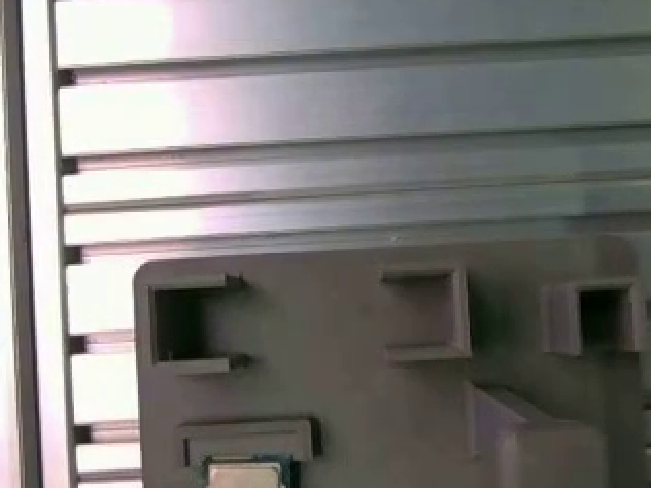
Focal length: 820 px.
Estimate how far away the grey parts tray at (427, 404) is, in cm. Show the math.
Actual span ≈ 21.7 cm
Edge pixels: (144, 456), (642, 435)
Span in the image = √((642 − 144)² + (456 − 435)²) = 498 px
Distance = focal length × actual span / span in the image = 820 × 21.7 / 498 = 35.7 cm
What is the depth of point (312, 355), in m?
0.355
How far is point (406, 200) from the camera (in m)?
0.364
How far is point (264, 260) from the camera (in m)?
0.357
